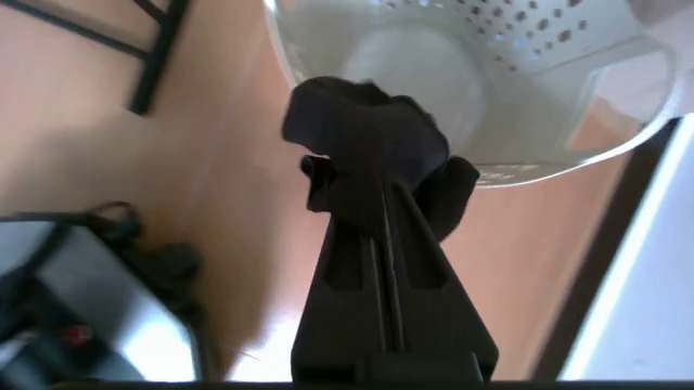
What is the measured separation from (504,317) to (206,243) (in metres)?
0.662

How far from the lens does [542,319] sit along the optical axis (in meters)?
0.752

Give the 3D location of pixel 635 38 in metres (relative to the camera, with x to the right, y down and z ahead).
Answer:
(0.331, -0.179, 0.402)

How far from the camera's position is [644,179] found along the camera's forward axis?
690mm

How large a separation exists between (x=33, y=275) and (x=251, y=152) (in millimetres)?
421

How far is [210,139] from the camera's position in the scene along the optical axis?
772 millimetres

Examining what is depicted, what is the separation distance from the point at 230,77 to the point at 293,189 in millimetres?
280

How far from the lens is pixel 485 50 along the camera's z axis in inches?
27.03

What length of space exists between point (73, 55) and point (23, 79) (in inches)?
4.96

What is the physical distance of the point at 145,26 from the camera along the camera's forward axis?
774mm

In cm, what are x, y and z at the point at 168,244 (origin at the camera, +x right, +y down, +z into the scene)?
(-39.0, 10.9, 77.7)

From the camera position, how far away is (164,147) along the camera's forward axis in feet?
2.543

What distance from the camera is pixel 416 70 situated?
29.30 inches

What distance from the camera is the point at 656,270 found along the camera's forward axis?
59.4 centimetres

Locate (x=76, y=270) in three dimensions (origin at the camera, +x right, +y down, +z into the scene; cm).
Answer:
(-41.4, 11.6, 53.9)

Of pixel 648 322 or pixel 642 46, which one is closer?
pixel 642 46

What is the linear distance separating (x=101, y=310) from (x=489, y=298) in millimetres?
716

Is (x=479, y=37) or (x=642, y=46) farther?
(x=479, y=37)

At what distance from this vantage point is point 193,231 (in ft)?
2.542

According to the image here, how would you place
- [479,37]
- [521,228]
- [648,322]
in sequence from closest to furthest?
[648,322] < [479,37] < [521,228]

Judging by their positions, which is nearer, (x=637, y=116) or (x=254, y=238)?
(x=637, y=116)

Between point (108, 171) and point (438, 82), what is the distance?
742 millimetres

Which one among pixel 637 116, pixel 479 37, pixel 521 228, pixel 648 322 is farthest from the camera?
pixel 521 228
